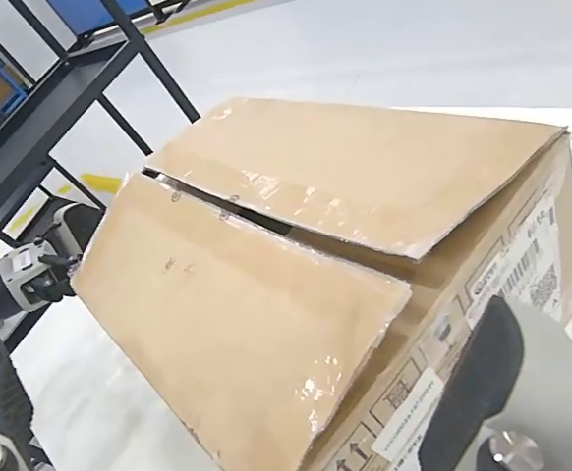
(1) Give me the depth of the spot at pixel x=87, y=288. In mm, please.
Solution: Roughly 392 mm.
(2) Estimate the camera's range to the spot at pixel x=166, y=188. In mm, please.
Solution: That's 393 mm.
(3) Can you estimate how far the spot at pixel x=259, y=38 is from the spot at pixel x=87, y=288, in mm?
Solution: About 2542 mm apart.
